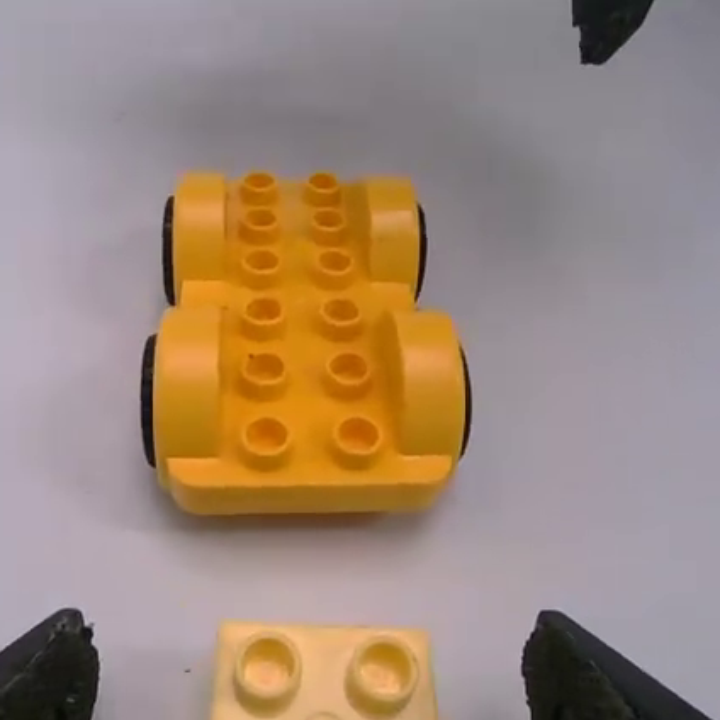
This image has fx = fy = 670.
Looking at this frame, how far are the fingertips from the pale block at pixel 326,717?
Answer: 1.0cm.
